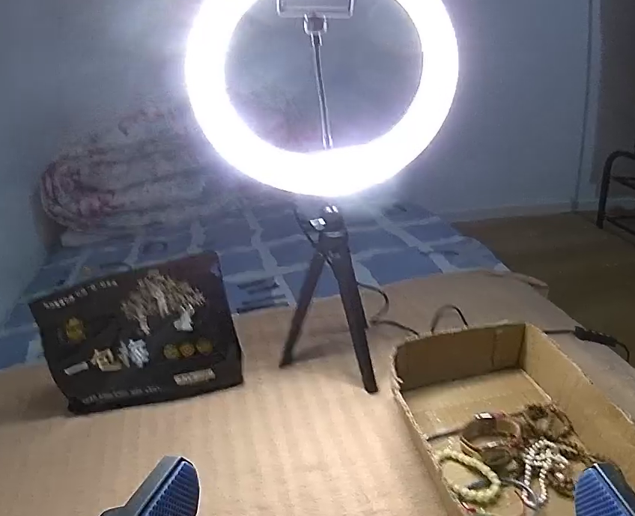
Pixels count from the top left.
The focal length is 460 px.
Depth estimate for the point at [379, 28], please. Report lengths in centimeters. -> 41.1 centimeters.
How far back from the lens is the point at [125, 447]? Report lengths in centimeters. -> 44.0 centimeters.
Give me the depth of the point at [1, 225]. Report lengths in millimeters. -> 888 millimeters.
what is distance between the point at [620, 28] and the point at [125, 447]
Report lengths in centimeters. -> 254.6 centimeters.
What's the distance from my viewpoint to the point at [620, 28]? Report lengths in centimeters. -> 175.1 centimeters.
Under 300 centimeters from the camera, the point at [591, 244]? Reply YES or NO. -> YES.
